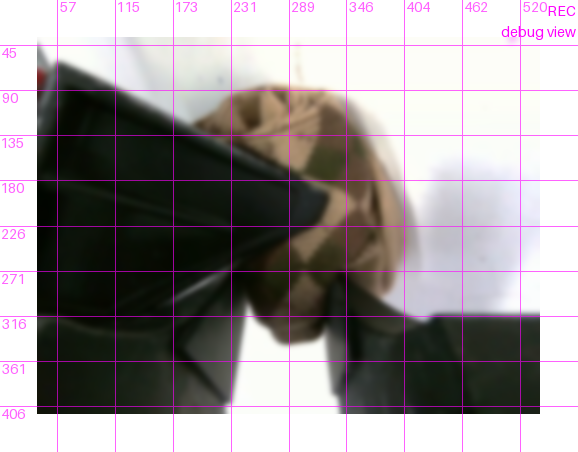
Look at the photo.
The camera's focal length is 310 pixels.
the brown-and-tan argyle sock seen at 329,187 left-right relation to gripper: right
